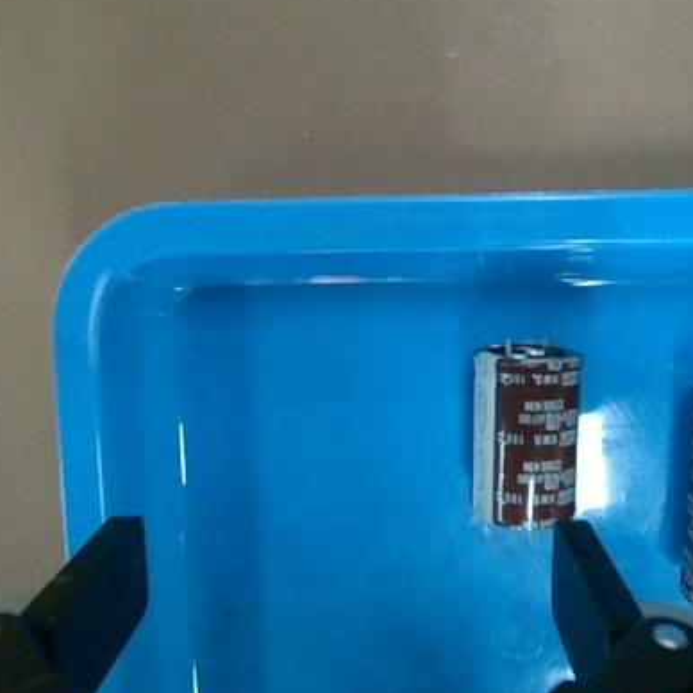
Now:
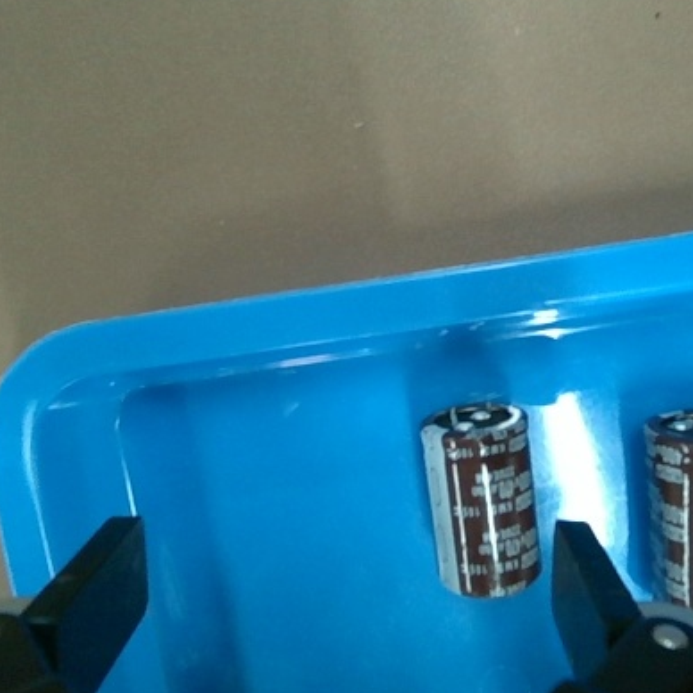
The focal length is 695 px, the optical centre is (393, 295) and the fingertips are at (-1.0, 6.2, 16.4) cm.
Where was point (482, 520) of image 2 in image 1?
[525, 449]
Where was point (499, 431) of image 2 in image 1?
[554, 362]
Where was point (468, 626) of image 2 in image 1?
[491, 565]
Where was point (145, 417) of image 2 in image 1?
[206, 314]
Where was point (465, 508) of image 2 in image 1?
[509, 434]
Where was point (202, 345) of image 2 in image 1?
[275, 237]
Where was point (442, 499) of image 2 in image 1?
[486, 424]
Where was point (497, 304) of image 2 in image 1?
[565, 237]
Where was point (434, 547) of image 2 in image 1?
[471, 476]
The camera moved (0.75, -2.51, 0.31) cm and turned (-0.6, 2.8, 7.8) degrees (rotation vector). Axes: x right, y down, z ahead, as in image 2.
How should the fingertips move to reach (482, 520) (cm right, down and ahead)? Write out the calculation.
Same point in image 1: (525, 449)
Lens distortion: small
With the camera's turn undone = (525, 449) rotated by (0.6, -2.8, -7.8) degrees = (509, 423)
Parallax in y = 423 - 520 = -97 px
Pixels from centre = 423 - 295 = 128 px
Depth = (focal length * move down - pixels from centre * move ahead) / parallax = (695 * (-2.51) - 128 * 0.31) / (-97) = (-1744.45 - 39.68) / (-97) = -1784.13 / (-97) = 18.4 cm
Right of the camera = (x - centre x) * depth / focal length = (482 - 393) * 18.4 / 695 = 2.4 cm
Down from the camera = (y - centre y) * depth / focal length = (520 - 295) * 18.4 / 695 = 6.0 cm
From the fingertips = (right, down, depth) - fingertips = (2.4, 6.0, 18.4) - (-1.0, 6.2, 16.4) = (3.4, -0.2, 2.0) cm
Is that point where the fingertips would close? no
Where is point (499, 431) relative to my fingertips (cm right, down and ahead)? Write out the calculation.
Same point in image 1: (554, 362)
Lens distortion: small
With the camera's turn undone = (554, 362) rotated by (0.6, -2.8, -7.8) degrees = (526, 334)
Parallax in y = 334 - 431 = -97 px
Pixels from centre = 334 - 295 = 39 px
Depth = (focal length * move down - pixels from centre * move ahead) / parallax = (695 * (-2.51) - 39 * 0.31) / (-97) = (-1744.45 - 12.09) / (-97) = -1756.54 / (-97) = 18.1 cm
Right of the camera = (x - centre x) * depth / focal length = (499 - 393) * 18.1 / 695 = 2.8 cm
Down from the camera = (y - centre y) * depth / focal length = (431 - 295) * 18.1 / 695 = 3.5 cm
From the fingertips = (right, down, depth) - fingertips = (2.8, 3.5, 18.1) - (-1.0, 6.2, 16.4) = (3.8, -2.7, 1.7) cm
Is that point where the fingertips would close? no
